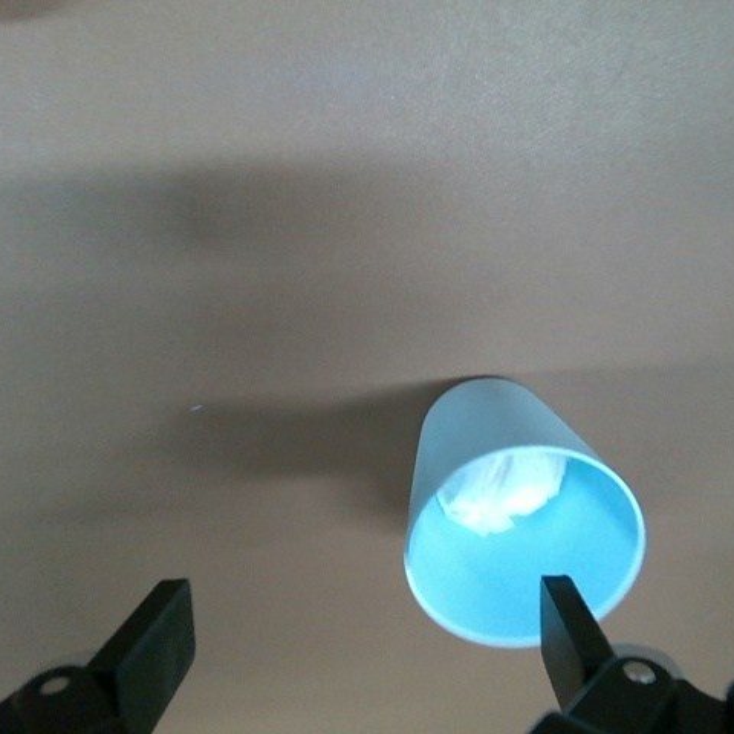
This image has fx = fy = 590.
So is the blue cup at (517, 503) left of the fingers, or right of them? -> Right
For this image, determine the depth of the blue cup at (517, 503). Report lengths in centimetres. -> 24.2 centimeters
